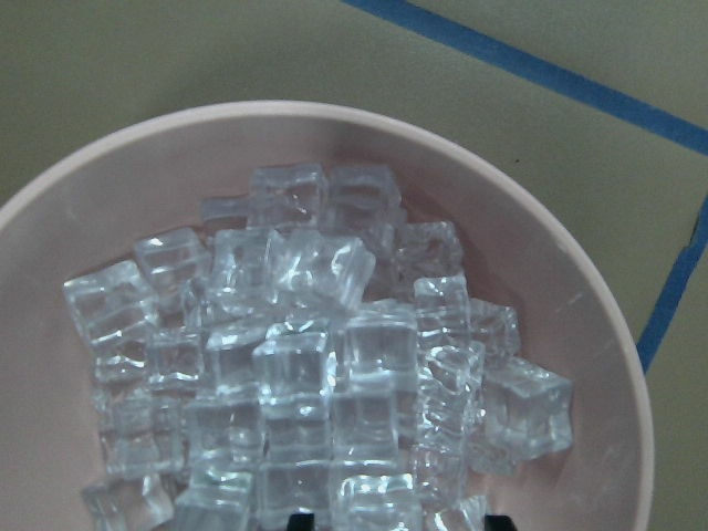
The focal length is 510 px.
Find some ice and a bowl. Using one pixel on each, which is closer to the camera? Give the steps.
Ice: pixel (112, 301), depth ≈ 17.6 cm
Bowl: pixel (134, 185), depth ≈ 14.9 cm
Depths: 14.9 < 17.6
Answer: bowl
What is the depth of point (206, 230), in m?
0.180
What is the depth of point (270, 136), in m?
0.138
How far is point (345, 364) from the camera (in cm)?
17.0
